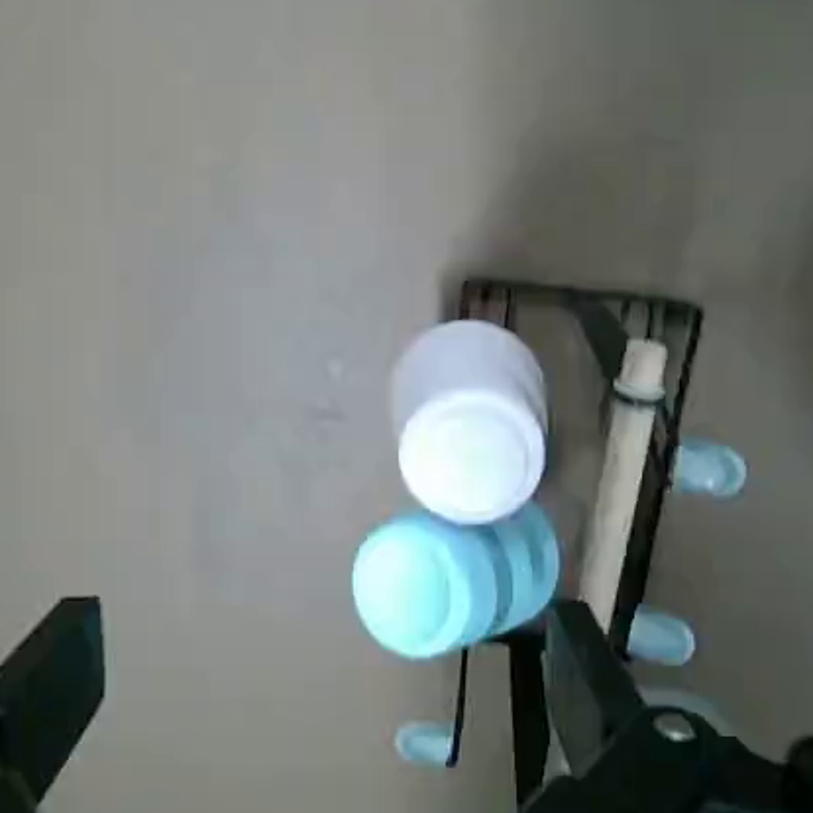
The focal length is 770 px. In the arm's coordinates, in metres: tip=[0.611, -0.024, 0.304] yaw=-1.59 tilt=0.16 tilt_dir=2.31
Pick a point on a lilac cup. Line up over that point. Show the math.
Lilac cup: pixel (472, 417)
Spot straight below the gripper: (402, 392)
Offset right in the image ≈ 0.028 m
Offset up in the image ≈ 0.001 m
Image right, in the arm's axes = (cos(yaw), sin(yaw)) = (cos(-1.59), sin(-1.59)) = (-0.019, -1.000)
Image up, in the arm's axes = (-sin(yaw), cos(yaw)) = (1.000, -0.019)
Move = offset right × image right + offset up × image up = 0.028 × (-0.019, -1.000) + 0.001 × (1.000, -0.019) = (0.000, -0.028) m
Target = tip + move = (0.611, -0.024) + (0.000, -0.028) = (0.611, -0.052) m
Length of the move = √(0.000² + (-0.028)²) = 0.028 m
Lined up before moving (within 0.02 m)? 0.028 ≥ 0.02, so no
